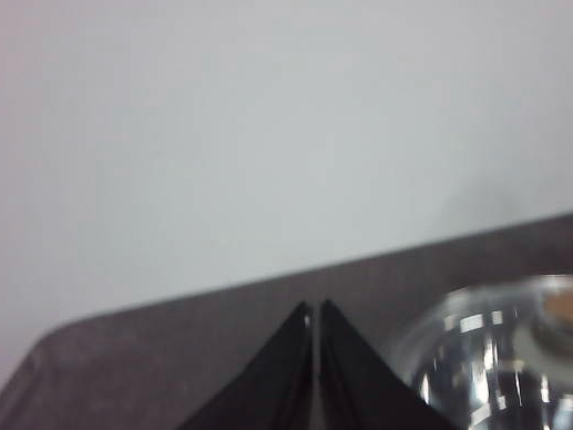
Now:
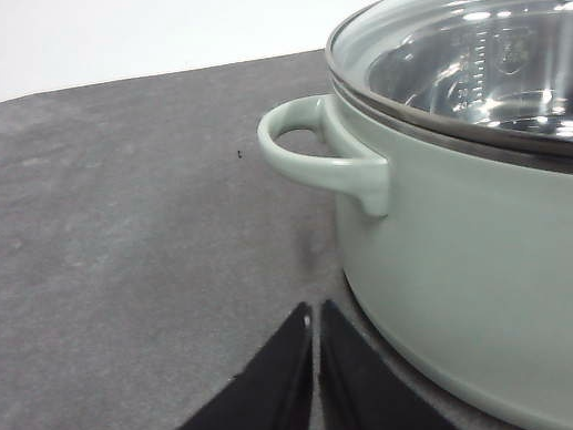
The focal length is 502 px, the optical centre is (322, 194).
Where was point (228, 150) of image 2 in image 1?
hidden
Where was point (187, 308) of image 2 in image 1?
out of view
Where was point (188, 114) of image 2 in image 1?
[235, 344]
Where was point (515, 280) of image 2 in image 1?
out of view
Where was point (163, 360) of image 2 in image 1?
out of view
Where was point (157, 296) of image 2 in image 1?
out of view
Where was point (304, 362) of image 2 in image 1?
on the gripper
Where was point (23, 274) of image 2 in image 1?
out of view
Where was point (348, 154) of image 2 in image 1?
out of view
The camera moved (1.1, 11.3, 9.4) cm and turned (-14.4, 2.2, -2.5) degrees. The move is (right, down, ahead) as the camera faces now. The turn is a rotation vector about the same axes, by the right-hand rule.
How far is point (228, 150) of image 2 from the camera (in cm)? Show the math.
In image 1: hidden, so can't triangulate
Depth: about 48.6 cm
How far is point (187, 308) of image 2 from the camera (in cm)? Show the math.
In image 1: out of view, so can't triangulate
Depth: about 30.8 cm
